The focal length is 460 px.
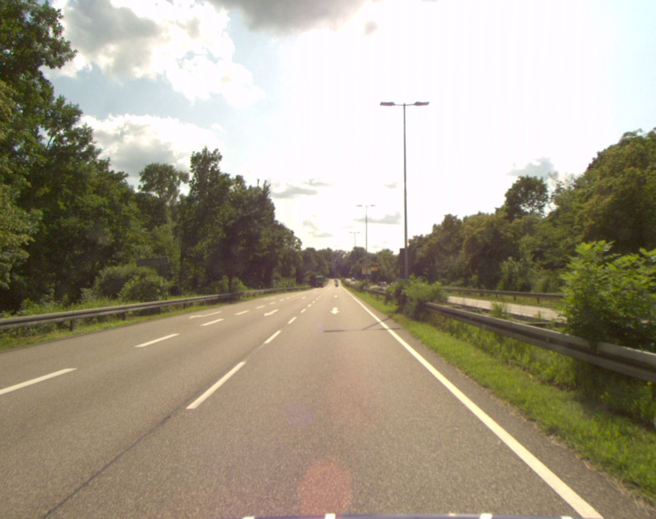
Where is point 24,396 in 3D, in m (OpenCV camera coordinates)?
(-4.86, 2.20, 7.30)

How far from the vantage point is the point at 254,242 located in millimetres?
45594

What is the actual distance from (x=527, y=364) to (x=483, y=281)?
45820 mm

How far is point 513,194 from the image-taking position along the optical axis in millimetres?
72087

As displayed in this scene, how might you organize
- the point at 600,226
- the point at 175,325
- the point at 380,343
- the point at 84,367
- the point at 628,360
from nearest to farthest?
1. the point at 628,360
2. the point at 84,367
3. the point at 380,343
4. the point at 175,325
5. the point at 600,226

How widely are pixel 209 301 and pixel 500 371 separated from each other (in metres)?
30.6

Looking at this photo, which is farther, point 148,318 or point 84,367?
point 148,318

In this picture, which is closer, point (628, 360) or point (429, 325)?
point (628, 360)

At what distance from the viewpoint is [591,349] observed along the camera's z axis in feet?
17.9

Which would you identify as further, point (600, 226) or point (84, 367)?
point (600, 226)

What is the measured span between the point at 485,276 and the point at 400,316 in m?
33.6

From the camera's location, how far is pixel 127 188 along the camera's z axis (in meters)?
39.0

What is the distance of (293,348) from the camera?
38.1ft

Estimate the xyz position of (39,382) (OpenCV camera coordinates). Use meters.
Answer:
(-5.34, 2.28, 8.47)

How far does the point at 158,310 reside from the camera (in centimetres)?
2553

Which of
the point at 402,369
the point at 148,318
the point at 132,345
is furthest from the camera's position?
the point at 148,318

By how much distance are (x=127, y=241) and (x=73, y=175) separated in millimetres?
11948

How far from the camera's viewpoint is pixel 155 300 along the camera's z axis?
973 inches

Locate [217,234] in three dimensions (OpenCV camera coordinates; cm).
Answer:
(-1126, -244, 4739)

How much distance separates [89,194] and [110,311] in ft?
91.9

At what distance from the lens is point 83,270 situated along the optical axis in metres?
41.3

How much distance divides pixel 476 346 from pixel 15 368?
10.1m

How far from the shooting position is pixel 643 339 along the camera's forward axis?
5402 mm
